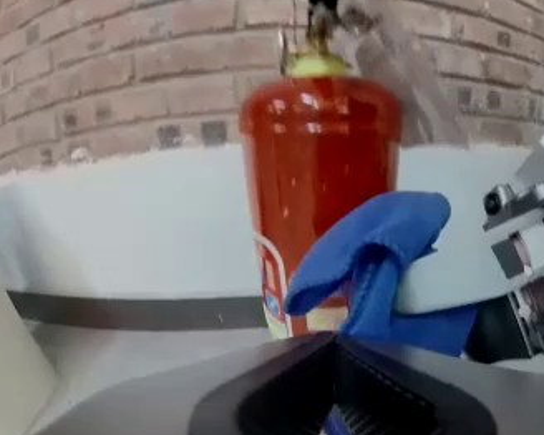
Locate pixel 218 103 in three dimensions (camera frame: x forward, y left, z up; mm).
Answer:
(387, 91, 180)

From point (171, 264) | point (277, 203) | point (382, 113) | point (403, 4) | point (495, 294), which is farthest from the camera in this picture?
point (171, 264)

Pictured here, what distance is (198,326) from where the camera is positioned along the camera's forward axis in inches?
19.44

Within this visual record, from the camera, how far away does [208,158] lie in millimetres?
417

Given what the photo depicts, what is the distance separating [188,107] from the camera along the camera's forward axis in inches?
15.43

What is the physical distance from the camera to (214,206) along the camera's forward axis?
1.416 feet

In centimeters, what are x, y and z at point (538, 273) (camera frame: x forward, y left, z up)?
(8.4, -13.6, -3.1)

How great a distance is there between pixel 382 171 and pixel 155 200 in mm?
397

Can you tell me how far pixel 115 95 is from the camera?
0.389m

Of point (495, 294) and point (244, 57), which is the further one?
point (244, 57)

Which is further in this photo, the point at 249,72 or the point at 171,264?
the point at 171,264

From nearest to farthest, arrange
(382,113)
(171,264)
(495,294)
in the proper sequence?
(495,294)
(382,113)
(171,264)

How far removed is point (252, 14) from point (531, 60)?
0.553 m

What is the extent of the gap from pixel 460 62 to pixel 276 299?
486mm

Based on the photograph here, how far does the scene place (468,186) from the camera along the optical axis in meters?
0.386

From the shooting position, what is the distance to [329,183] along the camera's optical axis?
0.150 m

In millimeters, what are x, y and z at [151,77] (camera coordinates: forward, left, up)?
(374, 204, 224)

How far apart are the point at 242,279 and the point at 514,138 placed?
0.627 metres

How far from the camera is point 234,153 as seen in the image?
1.353 feet

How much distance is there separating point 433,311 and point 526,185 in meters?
0.118

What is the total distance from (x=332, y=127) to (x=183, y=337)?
0.509 m

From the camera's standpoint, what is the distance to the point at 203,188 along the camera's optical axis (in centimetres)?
42.7

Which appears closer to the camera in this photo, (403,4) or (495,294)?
(495,294)
